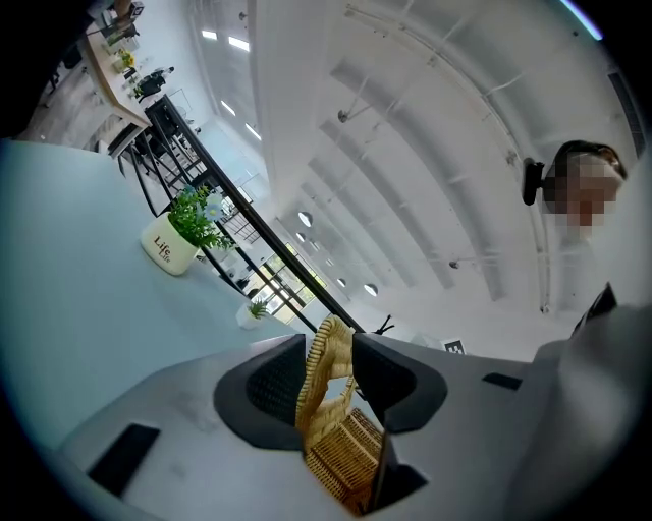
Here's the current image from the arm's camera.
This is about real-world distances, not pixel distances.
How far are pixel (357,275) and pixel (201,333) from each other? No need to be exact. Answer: roughly 24 ft
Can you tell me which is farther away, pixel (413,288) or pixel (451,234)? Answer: pixel (413,288)
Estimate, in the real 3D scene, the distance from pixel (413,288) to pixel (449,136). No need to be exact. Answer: roughly 16 ft
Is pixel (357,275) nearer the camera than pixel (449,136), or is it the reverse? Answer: pixel (449,136)
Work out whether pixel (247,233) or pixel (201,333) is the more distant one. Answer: pixel (247,233)
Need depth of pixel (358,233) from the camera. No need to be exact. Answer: roughly 18 ft
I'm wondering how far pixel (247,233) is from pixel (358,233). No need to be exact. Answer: roughly 15 ft
